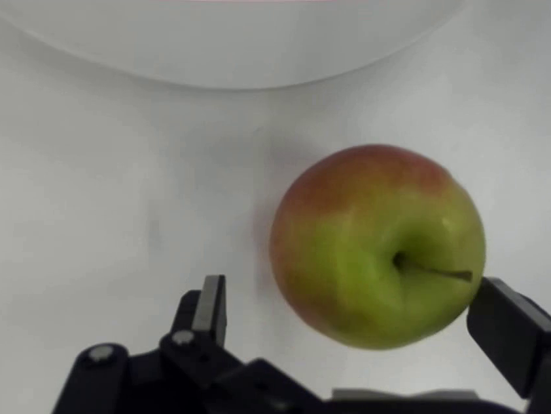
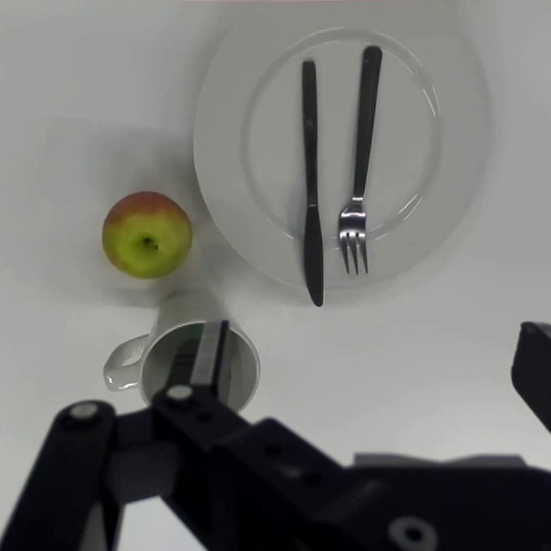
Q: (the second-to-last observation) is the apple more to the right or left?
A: Right
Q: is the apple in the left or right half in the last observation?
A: Left
